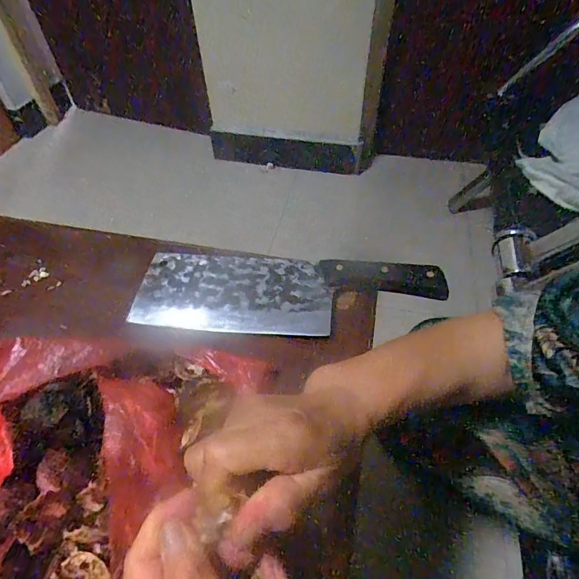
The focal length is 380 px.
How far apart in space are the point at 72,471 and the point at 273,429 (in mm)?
157

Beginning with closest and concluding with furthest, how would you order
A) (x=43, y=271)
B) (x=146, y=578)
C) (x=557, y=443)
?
1. (x=146, y=578)
2. (x=557, y=443)
3. (x=43, y=271)

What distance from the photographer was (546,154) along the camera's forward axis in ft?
2.587

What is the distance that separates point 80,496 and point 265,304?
0.208 m

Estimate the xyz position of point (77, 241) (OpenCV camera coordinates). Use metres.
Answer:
(-0.246, -0.056, 0.446)

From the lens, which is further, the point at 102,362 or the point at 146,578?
the point at 102,362

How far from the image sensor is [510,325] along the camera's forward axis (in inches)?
12.17

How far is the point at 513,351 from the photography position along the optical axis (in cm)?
29.9

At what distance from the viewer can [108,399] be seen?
0.924 ft

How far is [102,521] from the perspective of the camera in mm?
253

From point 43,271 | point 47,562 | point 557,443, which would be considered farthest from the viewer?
point 43,271

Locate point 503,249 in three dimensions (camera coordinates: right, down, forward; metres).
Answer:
(0.374, -0.069, 0.671)

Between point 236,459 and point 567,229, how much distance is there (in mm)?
612

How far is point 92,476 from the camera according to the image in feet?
0.865

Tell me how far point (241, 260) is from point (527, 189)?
0.613 metres

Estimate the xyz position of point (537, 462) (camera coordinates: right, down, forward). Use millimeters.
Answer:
(233, 163, 362)

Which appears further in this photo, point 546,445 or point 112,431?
point 546,445

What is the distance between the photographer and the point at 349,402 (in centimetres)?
26.2

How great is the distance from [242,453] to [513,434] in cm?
29.6

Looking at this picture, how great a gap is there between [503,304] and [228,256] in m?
0.270

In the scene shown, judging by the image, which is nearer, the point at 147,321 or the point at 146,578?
the point at 146,578

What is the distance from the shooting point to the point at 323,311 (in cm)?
36.7

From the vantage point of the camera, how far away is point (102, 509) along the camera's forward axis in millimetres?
256
